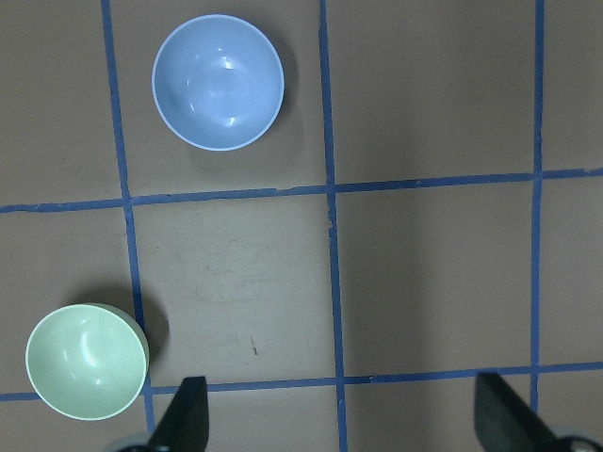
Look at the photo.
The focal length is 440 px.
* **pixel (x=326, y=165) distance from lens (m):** 0.510
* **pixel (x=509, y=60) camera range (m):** 0.493
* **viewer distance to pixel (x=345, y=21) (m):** 0.488
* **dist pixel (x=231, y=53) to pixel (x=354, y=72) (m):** 0.139
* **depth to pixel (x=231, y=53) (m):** 0.476
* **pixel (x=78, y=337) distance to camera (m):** 0.527
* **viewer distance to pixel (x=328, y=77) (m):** 0.496
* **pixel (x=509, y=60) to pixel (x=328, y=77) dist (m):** 0.205
